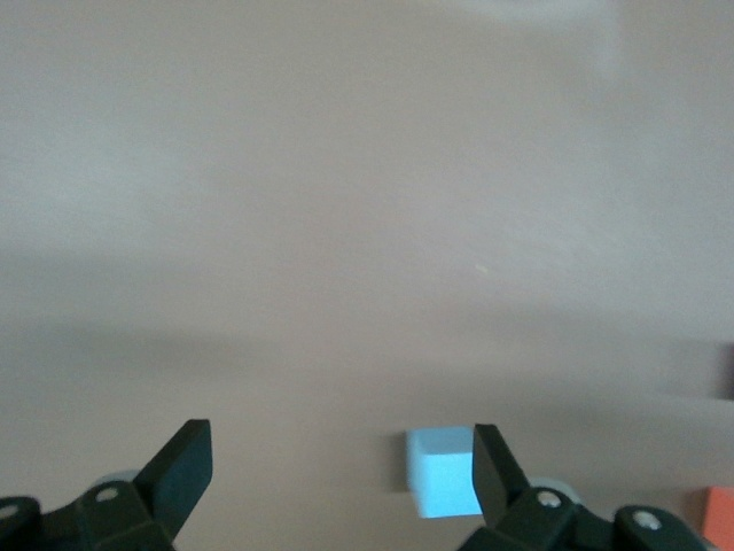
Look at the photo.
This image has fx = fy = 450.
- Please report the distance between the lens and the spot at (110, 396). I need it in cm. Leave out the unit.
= 40.9
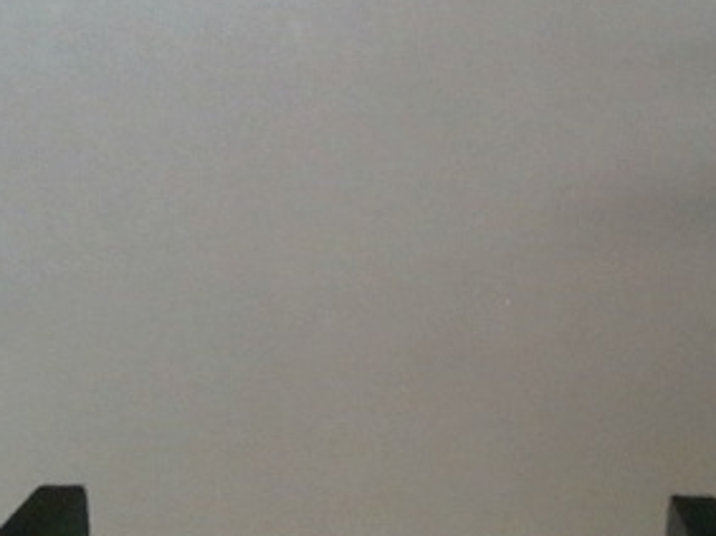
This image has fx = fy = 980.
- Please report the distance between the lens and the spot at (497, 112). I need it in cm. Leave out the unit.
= 56.4
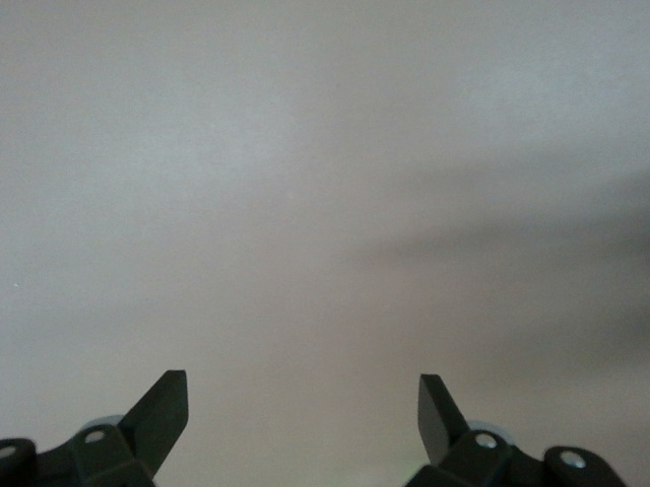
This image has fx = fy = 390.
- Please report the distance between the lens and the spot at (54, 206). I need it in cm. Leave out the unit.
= 54.6
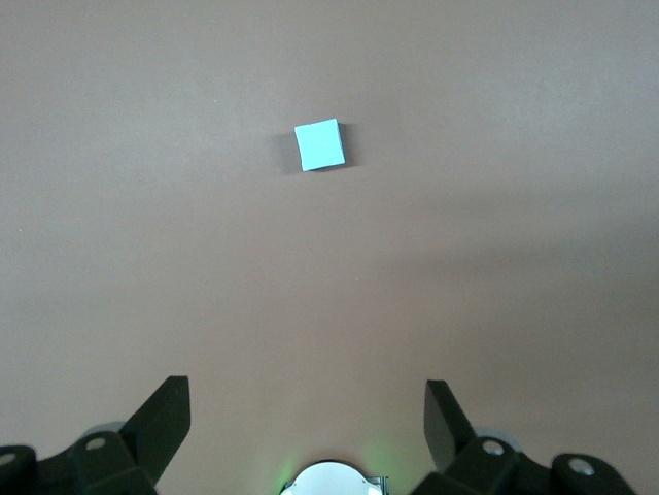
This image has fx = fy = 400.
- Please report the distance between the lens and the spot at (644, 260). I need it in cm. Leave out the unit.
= 61.1
